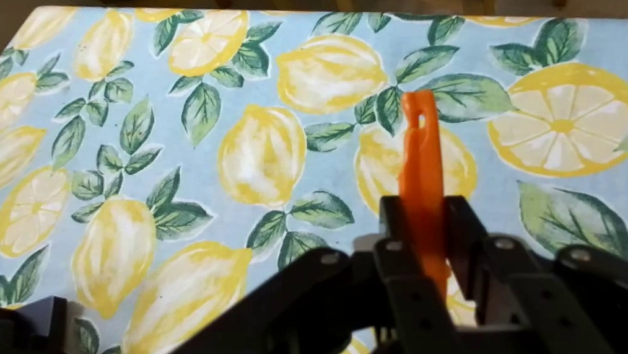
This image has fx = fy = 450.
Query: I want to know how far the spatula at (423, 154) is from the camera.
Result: 16.5 cm.
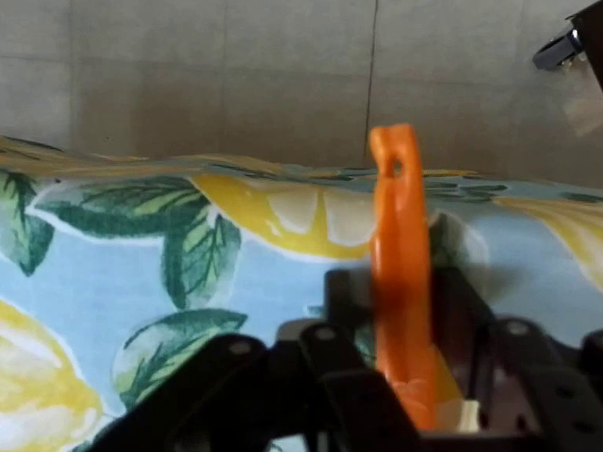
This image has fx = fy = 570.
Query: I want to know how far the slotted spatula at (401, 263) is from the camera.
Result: 16.7 cm.
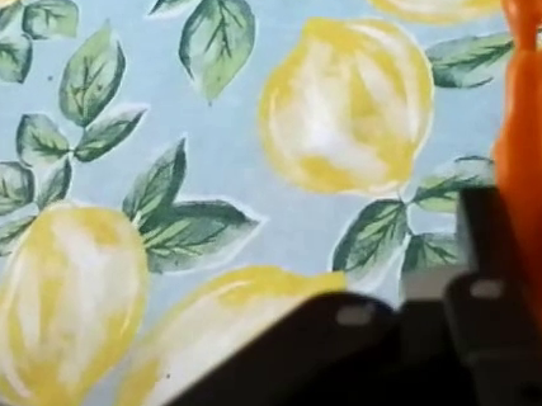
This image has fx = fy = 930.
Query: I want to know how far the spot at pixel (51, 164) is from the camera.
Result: 39.3 cm.
